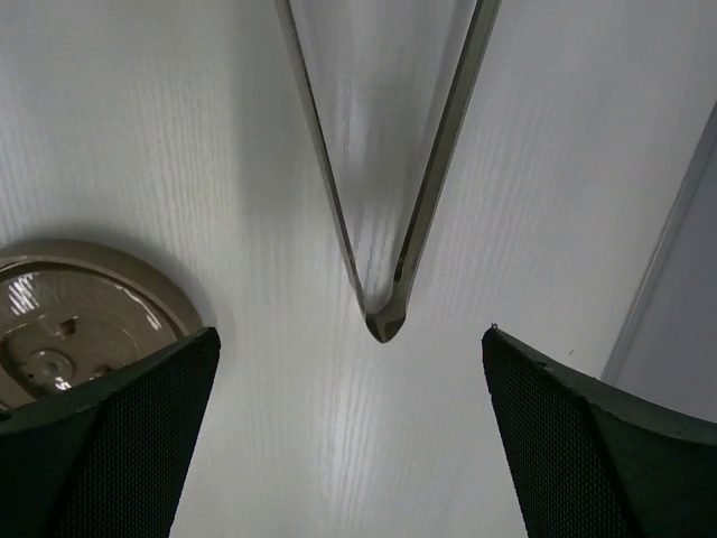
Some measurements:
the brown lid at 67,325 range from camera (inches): 8
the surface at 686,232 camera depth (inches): 9
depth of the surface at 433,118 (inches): 7
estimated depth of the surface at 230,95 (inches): 7
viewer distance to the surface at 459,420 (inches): 10
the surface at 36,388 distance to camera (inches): 8
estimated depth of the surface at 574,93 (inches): 7
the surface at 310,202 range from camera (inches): 8
